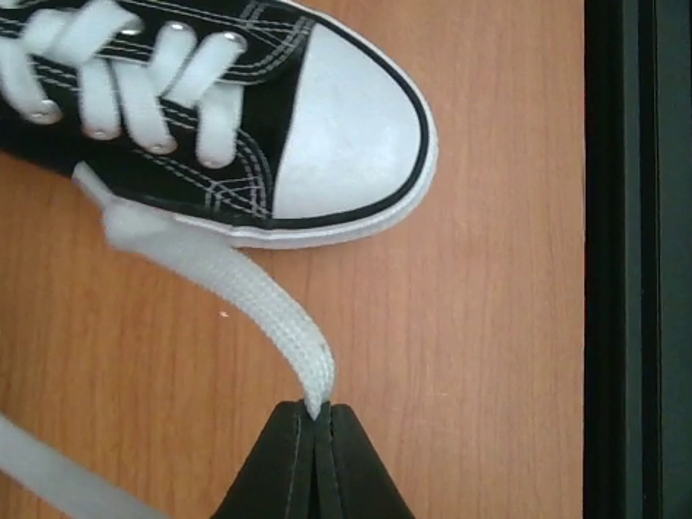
**Left or right: which way does the shoe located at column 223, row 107 travel to reach the white toe cap located at column 353, row 150 in this shot?**
right

**if the fingers only open to 10 cm, is the white toe cap located at column 353, row 150 narrow enough for them? Return a boolean.**
true

